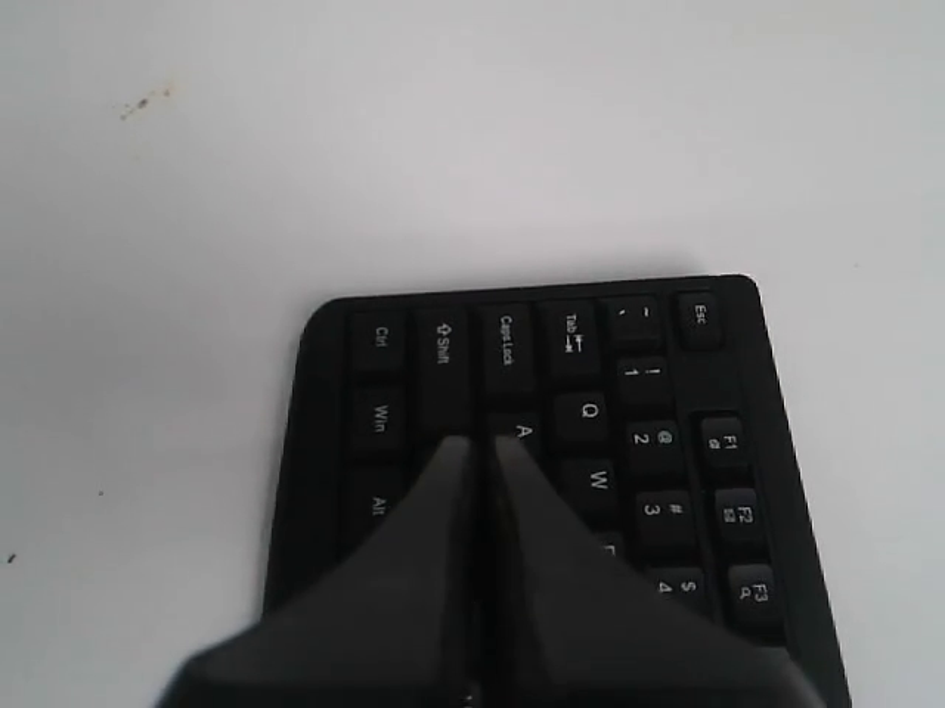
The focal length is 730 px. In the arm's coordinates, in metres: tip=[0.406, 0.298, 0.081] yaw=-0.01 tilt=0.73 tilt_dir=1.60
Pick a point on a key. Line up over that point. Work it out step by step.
Key: pixel (440, 328)
Spot straight below the gripper: (481, 562)
Gap right in the image: about -0.013 m
Gap up in the image: about 0.065 m
Image right, in the arm's axes = (cos(yaw), sin(yaw)) = (cos(-0.01), sin(-0.01)) = (1.000, -0.010)
Image up, in the arm's axes = (-sin(yaw), cos(yaw)) = (0.010, 1.000)
Move = gap right * image right + gap up * image up = -0.013 * (1.000, -0.010) + 0.065 * (0.010, 1.000) = (-0.012, 0.065) m
Goal = tip + move = (0.406, 0.298) + (-0.012, 0.065) = (0.394, 0.363) m
Length of the move = sqrt((-0.012)^2 + 0.065^2) = 0.066 m
Lined up before moving (within 0.02 m)? 0.066 >= 0.02, so no
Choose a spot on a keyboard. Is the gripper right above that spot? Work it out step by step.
Keyboard: pixel (638, 390)
Spot straight below the gripper: (481, 562)
Gap right in the image: about 0.045 m
Gap up in the image: about 0.045 m
Image right, in the arm's axes = (cos(yaw), sin(yaw)) = (cos(-0.01), sin(-0.01)) = (1.000, -0.010)
Image up, in the arm's axes = (-sin(yaw), cos(yaw)) = (0.010, 1.000)
Move = gap right * image right + gap up * image up = 0.045 * (1.000, -0.010) + 0.045 * (0.010, 1.000) = (0.045, 0.045) m
Goal = tip + move = (0.406, 0.298) + (0.045, 0.045) = (0.451, 0.343) m
Length of the move = sqrt(0.045^2 + 0.045^2) = 0.064 m
Lined up (within 0.02 m)? 0.064 >= 0.02, so no
